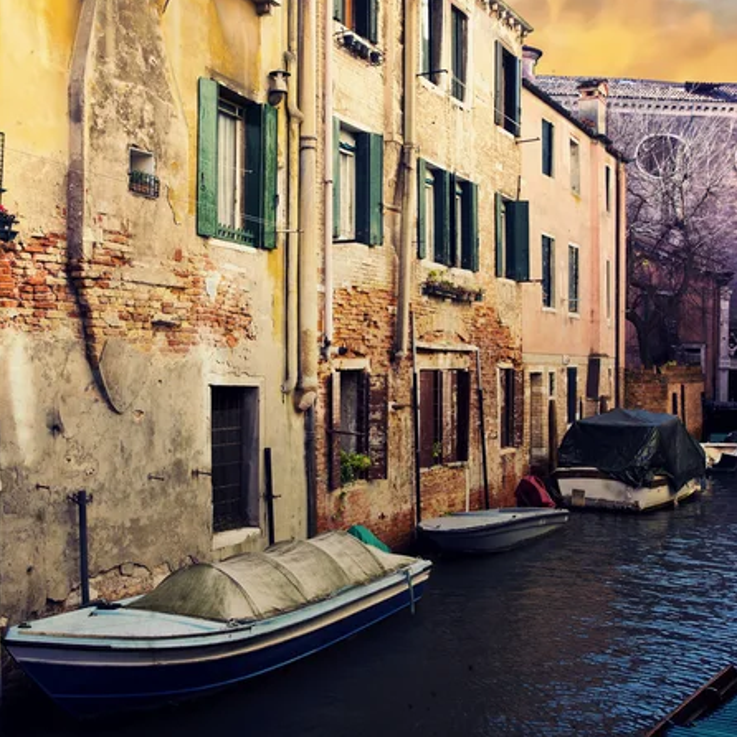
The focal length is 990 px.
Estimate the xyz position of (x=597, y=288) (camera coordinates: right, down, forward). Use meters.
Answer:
(5.63, -1.98, 24.62)

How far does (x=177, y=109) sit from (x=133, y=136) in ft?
2.65

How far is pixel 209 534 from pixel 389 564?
6.57ft

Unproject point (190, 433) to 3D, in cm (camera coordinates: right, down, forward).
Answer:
(-177, 65, 984)

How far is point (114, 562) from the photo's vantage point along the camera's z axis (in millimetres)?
8834

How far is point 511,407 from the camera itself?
1908 centimetres

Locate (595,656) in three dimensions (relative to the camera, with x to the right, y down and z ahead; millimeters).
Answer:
(2272, 2887, 10121)

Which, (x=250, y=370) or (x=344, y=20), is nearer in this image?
(x=250, y=370)

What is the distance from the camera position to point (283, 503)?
1151 cm

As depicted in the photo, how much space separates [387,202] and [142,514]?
665cm

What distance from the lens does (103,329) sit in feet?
28.3

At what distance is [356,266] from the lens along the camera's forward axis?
13.3m

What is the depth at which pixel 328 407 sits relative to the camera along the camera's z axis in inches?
497

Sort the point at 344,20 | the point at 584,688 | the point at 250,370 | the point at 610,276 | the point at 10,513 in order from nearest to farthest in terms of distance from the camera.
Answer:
1. the point at 10,513
2. the point at 584,688
3. the point at 250,370
4. the point at 344,20
5. the point at 610,276

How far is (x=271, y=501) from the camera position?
11.2 metres

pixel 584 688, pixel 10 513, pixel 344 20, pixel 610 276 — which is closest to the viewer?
pixel 10 513

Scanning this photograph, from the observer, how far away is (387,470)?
14.1m

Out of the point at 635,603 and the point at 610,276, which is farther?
the point at 610,276

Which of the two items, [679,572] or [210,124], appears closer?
[210,124]

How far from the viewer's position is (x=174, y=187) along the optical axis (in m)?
9.60

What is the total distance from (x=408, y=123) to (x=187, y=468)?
7023 mm

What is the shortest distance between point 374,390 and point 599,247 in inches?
497

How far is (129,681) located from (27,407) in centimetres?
230
